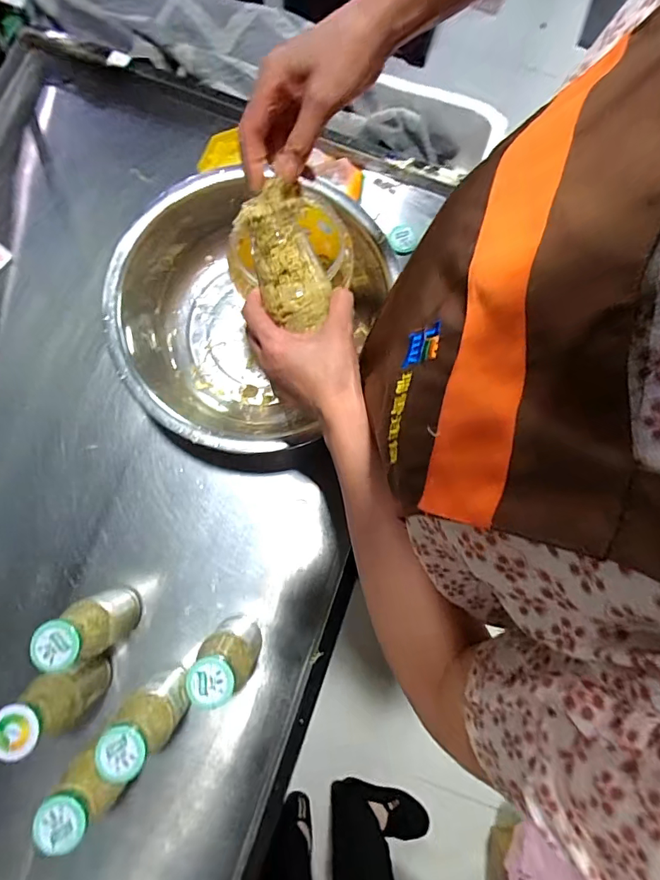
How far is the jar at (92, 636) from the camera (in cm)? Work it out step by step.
Edges: (29, 658), (141, 602)
Actual size ≈ 15.1 cm
Size in pixels = √((141 − 29)² + (658 − 602)²) = 125 px
Focal length ≈ 450 px
Distance = focal length × actual size ÷ size in pixels = 450 × 15.1 ÷ 125 = 54.4 cm
